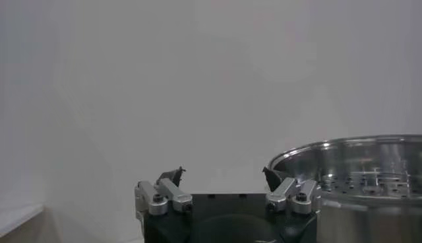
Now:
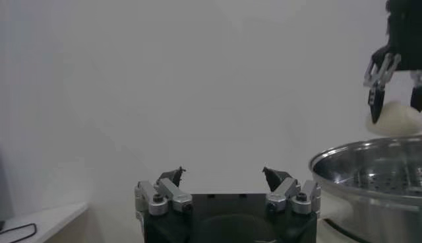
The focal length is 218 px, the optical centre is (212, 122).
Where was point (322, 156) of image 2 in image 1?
[283, 156]
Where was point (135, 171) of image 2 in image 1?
[97, 170]
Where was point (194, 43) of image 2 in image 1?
[163, 38]
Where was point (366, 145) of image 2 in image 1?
[326, 145]
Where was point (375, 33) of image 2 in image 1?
[342, 36]
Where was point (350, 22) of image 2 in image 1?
[318, 25]
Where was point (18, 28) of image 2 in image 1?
out of view
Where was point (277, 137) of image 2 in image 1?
[246, 136]
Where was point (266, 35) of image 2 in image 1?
[236, 33]
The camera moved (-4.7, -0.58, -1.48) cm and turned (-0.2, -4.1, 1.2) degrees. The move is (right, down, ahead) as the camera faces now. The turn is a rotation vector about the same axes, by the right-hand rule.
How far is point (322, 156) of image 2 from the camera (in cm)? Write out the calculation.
In image 1: (283, 156)
Lens distortion: small
Without the rotation = (283, 156) rotated by (0.2, 4.1, -1.2) degrees = (301, 154)
Parallax in x = 301 - 322 = -21 px
Pixels from centre = 301 - 212 = 89 px
Depth = (focal length * move right - pixels from centre * move ahead) / parallax = (218 * (-4.7) - 89 * (-1.48)) / (-21) = (-1024.6 - (-131.72)) / (-21) = -892.88 / (-21) = 42.5 cm
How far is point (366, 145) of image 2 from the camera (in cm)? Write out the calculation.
In image 1: (326, 145)
Lens distortion: small
Without the rotation = (326, 145) rotated by (0.2, 4.1, -1.2) degrees = (347, 143)
Parallax in x = 347 - 366 = -19 px
Pixels from centre = 347 - 212 = 135 px
Depth = (focal length * move right - pixels from centre * move ahead) / parallax = (218 * (-4.7) - 135 * (-1.48)) / (-19) = (-1024.6 - (-199.8)) / (-19) = -824.8 / (-19) = 43.4 cm
